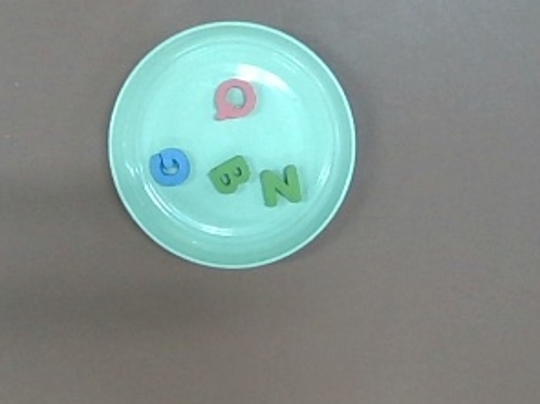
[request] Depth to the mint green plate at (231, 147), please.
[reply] about 58.9 cm
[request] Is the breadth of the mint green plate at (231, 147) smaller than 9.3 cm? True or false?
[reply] false
